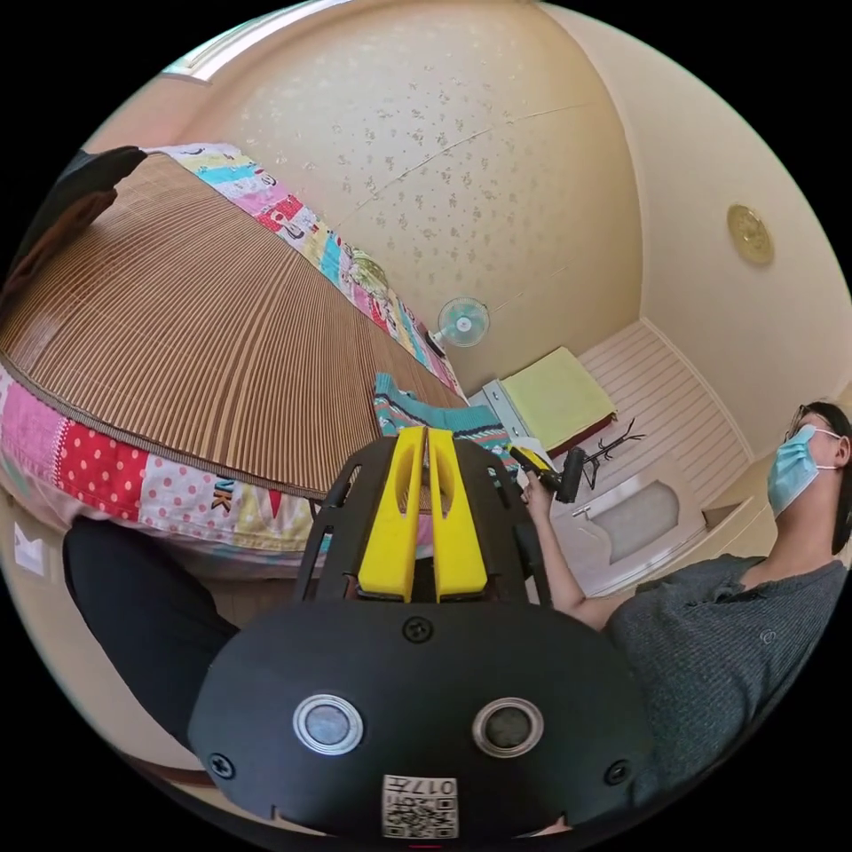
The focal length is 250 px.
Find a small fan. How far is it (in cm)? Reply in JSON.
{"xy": [462, 320], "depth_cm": 183.2}
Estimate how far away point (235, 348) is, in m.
0.360
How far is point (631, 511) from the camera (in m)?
2.146
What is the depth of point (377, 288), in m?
1.362
